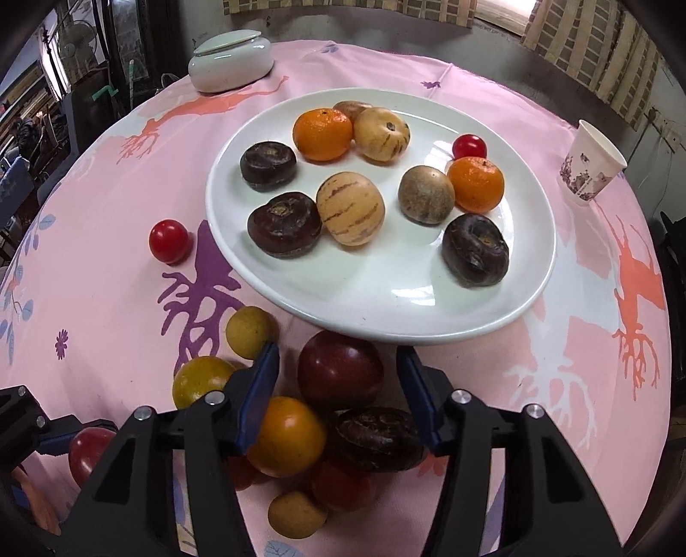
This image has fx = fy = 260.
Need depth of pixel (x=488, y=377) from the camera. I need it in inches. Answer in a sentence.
From where the picture was taken, pixel (x=488, y=377) is about 5.0 inches away.

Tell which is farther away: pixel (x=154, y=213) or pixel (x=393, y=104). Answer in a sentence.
Seen from the camera, of pixel (x=154, y=213) and pixel (x=393, y=104) the further one is pixel (x=393, y=104).

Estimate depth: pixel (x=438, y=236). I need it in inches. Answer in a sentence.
The distance from the camera to pixel (x=438, y=236) is 6.5 inches.

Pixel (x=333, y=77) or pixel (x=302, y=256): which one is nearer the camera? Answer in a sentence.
Of pixel (x=333, y=77) and pixel (x=302, y=256), the one in front from the camera's view is pixel (x=302, y=256).

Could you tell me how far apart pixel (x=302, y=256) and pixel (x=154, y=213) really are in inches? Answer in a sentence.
distance from pixel (x=302, y=256) to pixel (x=154, y=213) is roughly 5.8 inches

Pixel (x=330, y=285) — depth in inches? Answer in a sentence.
The estimated depth of pixel (x=330, y=285) from the camera is 5.8 inches.

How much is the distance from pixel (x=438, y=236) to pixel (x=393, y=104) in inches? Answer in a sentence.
As the crow flies, pixel (x=438, y=236) to pixel (x=393, y=104) is 6.3 inches.

